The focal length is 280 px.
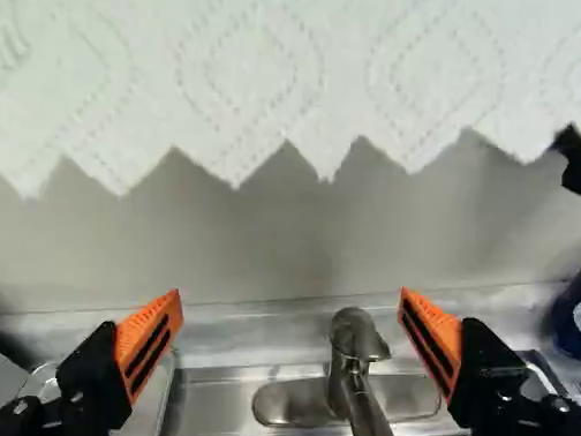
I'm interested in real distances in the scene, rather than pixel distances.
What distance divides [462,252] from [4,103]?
43.2 cm

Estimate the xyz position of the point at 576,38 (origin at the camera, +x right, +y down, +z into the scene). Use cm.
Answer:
(6.4, -4.0, 6.2)

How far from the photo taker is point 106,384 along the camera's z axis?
0.11 meters

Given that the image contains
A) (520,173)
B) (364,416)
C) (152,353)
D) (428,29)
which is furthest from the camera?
(520,173)

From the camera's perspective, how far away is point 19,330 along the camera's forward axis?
0.40 m

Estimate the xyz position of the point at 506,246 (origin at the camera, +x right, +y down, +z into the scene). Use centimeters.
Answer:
(28.6, 3.8, 36.5)

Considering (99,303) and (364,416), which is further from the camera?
(99,303)

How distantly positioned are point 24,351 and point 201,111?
0.59 metres

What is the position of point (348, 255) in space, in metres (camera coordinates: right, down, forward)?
(0.077, 0.050, 0.365)

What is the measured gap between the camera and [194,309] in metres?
0.41

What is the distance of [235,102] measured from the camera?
6.2cm

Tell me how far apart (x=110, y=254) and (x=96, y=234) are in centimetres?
3.3

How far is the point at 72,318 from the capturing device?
407 millimetres

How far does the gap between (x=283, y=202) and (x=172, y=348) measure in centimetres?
31.1

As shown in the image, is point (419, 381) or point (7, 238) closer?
point (7, 238)

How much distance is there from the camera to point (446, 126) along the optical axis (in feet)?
0.21

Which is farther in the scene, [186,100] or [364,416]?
[364,416]

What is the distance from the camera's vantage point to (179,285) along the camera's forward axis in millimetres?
390

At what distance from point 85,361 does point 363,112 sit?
133 mm

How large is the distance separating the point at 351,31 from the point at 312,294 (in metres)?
0.38

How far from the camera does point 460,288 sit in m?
0.41

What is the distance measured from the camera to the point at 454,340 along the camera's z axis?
12.5 centimetres

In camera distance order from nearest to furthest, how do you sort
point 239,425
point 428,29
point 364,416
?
point 428,29
point 364,416
point 239,425
